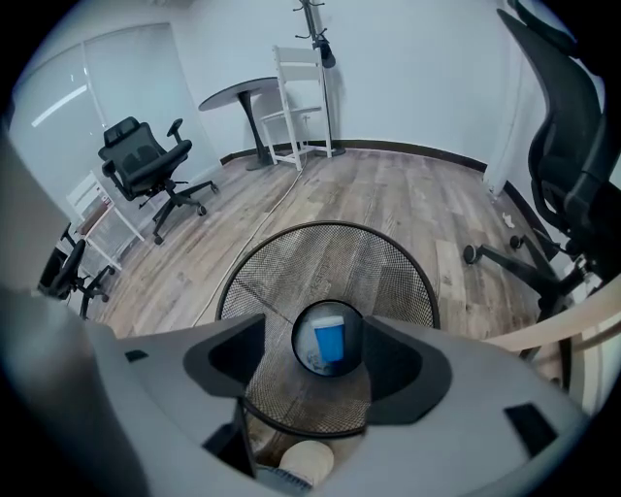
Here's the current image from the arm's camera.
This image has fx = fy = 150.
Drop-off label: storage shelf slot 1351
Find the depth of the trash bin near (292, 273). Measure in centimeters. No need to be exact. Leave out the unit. 47
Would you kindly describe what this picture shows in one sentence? A gripper is held above a black mesh bin with a blue and white cup-like item inside, in a room with a wood-look floor, office chairs, white folding chairs and a round table.
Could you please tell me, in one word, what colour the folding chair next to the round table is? White
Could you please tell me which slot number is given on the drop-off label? Slot 1351
